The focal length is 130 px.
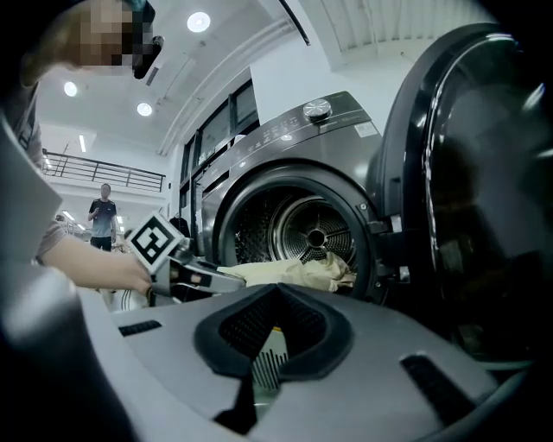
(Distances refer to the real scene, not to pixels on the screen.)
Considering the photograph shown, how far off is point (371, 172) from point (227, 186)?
0.360 metres

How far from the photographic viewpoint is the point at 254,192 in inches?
13.34

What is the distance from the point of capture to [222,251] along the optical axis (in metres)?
0.397

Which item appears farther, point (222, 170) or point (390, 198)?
point (222, 170)

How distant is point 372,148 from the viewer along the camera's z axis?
19.4 centimetres

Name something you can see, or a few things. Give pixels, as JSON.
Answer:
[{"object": "cloth", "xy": [294, 274]}]

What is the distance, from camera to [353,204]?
0.714 ft

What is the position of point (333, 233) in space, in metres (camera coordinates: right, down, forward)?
(0.306, 0.075, 0.656)

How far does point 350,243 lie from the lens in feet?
1.997

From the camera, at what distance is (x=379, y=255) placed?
176 mm

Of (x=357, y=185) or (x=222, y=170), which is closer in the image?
(x=357, y=185)

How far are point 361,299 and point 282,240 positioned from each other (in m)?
0.610

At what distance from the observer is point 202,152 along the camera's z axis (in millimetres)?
3180

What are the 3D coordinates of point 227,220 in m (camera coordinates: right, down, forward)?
(-0.151, 0.004, 0.391)

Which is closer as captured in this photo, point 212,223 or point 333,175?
point 333,175

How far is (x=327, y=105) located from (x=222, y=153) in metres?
2.837

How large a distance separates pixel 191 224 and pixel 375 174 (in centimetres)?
354.5

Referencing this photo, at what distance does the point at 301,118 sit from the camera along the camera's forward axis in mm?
265
